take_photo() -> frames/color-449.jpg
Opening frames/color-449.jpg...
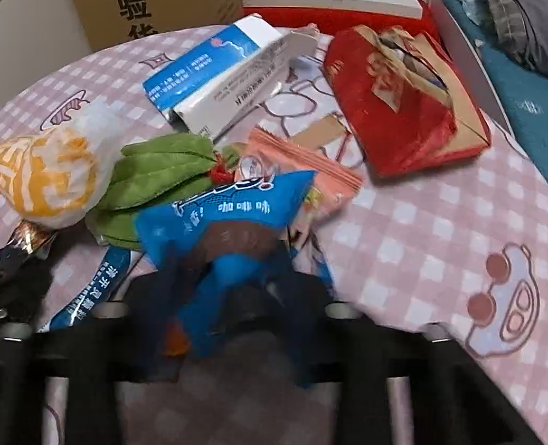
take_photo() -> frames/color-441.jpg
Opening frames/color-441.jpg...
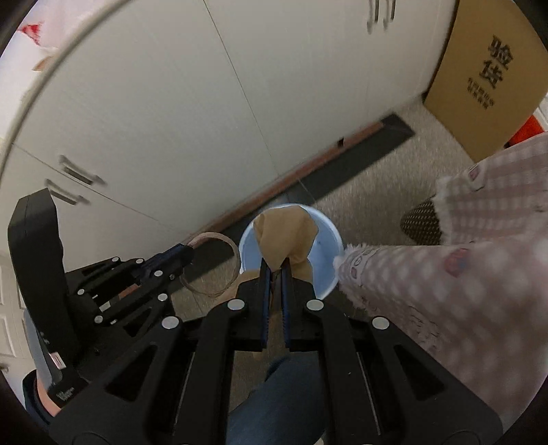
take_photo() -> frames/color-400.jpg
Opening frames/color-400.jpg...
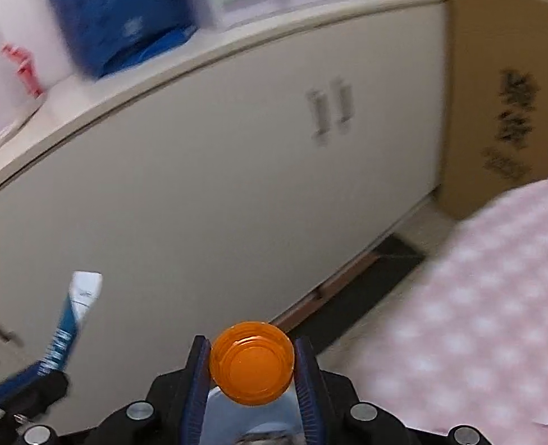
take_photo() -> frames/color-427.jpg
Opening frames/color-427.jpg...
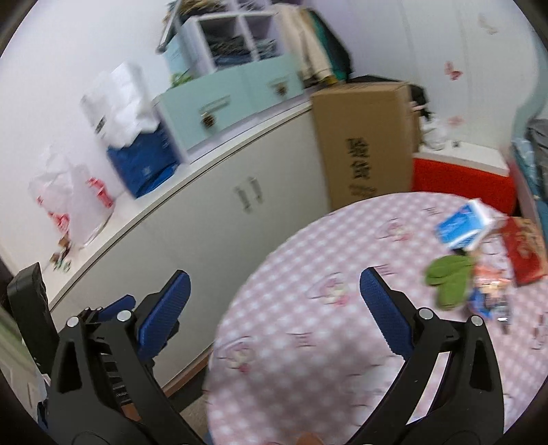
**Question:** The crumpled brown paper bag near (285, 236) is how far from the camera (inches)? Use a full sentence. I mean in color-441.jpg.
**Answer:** The picture puts the crumpled brown paper bag near (285, 236) at a depth of 4.8 inches.

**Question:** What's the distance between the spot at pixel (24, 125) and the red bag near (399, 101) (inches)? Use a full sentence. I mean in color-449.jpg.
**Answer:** In the real scene, the spot at pixel (24, 125) and the red bag near (399, 101) are separated by 11.9 inches, point to point.

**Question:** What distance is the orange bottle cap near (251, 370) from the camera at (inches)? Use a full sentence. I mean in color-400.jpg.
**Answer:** The camera sees the orange bottle cap near (251, 370) at a depth of 4.3 inches.

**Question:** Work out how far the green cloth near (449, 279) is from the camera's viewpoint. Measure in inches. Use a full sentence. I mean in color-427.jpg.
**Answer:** The camera is separated from the green cloth near (449, 279) by 7.5 inches.

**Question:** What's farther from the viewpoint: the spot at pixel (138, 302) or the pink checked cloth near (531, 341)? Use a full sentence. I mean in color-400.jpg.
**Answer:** Of the spot at pixel (138, 302) and the pink checked cloth near (531, 341), the one sitting further away is the spot at pixel (138, 302).

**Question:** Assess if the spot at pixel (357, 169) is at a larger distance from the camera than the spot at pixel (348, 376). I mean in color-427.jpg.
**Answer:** Yes

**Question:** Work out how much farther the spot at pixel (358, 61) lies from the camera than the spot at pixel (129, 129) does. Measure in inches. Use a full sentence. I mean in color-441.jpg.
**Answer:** The camera's distance to the spot at pixel (358, 61) is greater than its distance to the spot at pixel (129, 129) by 5.2 inches.

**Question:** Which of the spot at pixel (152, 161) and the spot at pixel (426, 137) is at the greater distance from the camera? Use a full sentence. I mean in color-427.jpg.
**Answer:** Between the spot at pixel (426, 137) and the spot at pixel (152, 161), the one that lies farther from the camera is the spot at pixel (426, 137).

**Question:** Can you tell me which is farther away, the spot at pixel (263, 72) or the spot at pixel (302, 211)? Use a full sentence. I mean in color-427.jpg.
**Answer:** Looking at the spot at pixel (263, 72) and the spot at pixel (302, 211), the one further back is the spot at pixel (302, 211).

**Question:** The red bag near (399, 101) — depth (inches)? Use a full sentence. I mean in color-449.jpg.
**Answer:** The distance between the camera and the red bag near (399, 101) comes out to 6.4 inches.

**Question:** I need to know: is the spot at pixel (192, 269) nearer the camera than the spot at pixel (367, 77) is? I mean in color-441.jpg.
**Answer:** No

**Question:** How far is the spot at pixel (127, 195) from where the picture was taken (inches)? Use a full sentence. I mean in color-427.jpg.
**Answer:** The distance between the lens and the spot at pixel (127, 195) is 30.4 inches.

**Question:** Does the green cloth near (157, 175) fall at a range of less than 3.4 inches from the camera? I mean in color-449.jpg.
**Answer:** No

